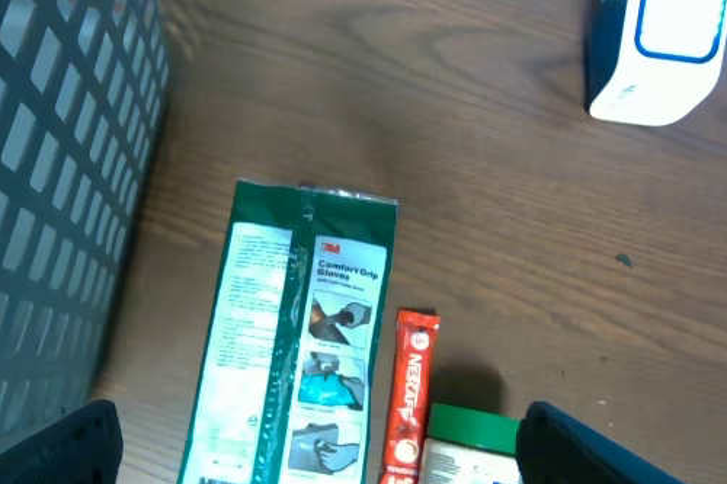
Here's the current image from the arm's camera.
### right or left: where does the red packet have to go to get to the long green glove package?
left

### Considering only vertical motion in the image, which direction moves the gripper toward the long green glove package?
down

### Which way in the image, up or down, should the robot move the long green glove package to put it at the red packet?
up

